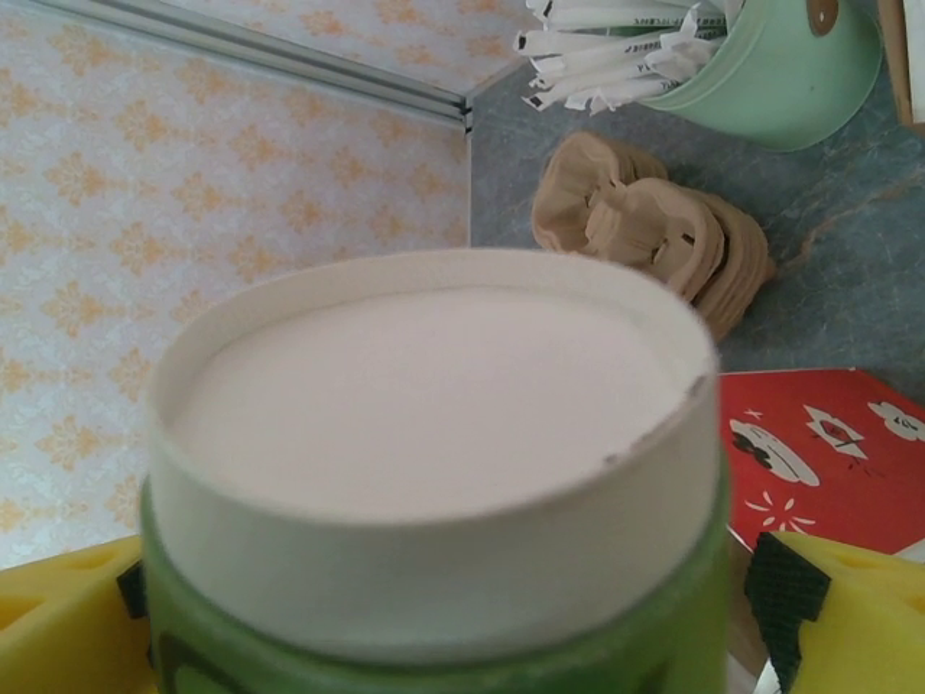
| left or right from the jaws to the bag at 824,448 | Right. |
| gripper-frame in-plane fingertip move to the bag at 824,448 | Right by 16.6 centimeters, then down by 8.7 centimeters. |
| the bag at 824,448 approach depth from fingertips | 14.5 centimeters. |
